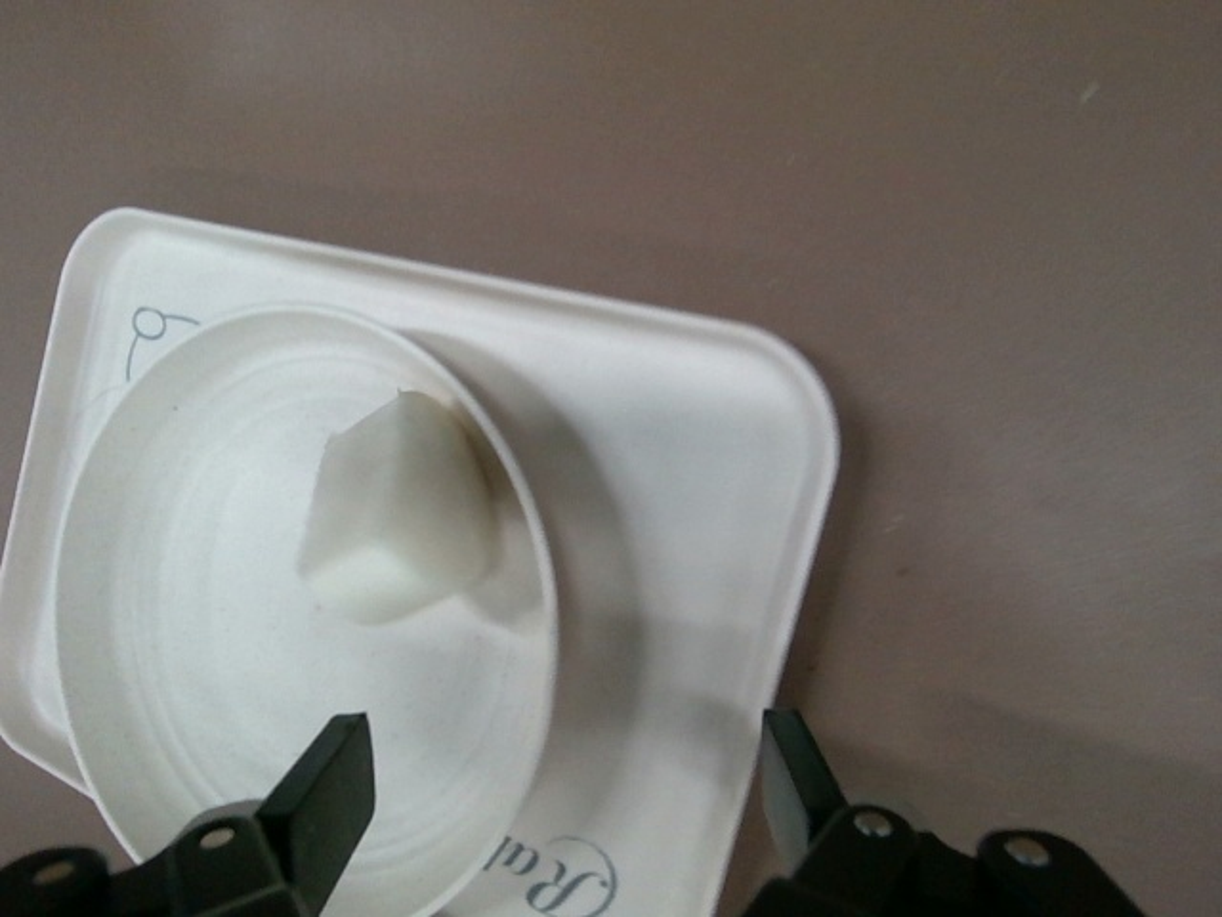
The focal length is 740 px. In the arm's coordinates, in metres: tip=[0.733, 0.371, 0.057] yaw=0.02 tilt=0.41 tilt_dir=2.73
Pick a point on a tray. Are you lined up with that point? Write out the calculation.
Tray: pixel (673, 438)
Spot straight below the gripper: (646, 676)
Gap right in the image ≈ 0.009 m
Gap up in the image ≈ 0.069 m
Image right, in the arm's axes = (cos(yaw), sin(yaw)) = (cos(0.02), sin(0.02)) = (1.000, 0.020)
Image up, in the arm's axes = (-sin(yaw), cos(yaw)) = (-0.020, 1.000)
Move = gap right * image right + gap up * image up = 0.009 * (1.000, 0.020) + 0.069 * (-0.020, 1.000) = (0.008, 0.069) m
Target = tip + move = (0.733, 0.371) + (0.008, 0.069) = (0.741, 0.440) m
Length of the move = sqrt(0.008^2 + 0.069^2) = 0.069 m
Lined up (within 0.02 m)? 0.069 >= 0.02, so no
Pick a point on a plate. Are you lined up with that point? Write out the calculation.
Plate: pixel (205, 667)
Spot straight below the gripper: (646, 676)
Gap right in the image ≈ -0.172 m
Gap up in the image ≈ -0.010 m
Image right, in the arm's axes = (cos(yaw), sin(yaw)) = (cos(0.02), sin(0.02)) = (1.000, 0.020)
Image up, in the arm's axes = (-sin(yaw), cos(yaw)) = (-0.020, 1.000)
Move = gap right * image right + gap up * image up = -0.172 * (1.000, 0.020) + (-0.010) * (-0.020, 1.000) = (-0.172, -0.013) m
Target = tip + move = (0.733, 0.371) + (-0.172, -0.013) = (0.561, 0.358) m
Length of the move = sqrt((-0.172)^2 + (-0.013)^2) = 0.172 m
Lined up (within 0.02 m)? 0.172 >= 0.02, so no
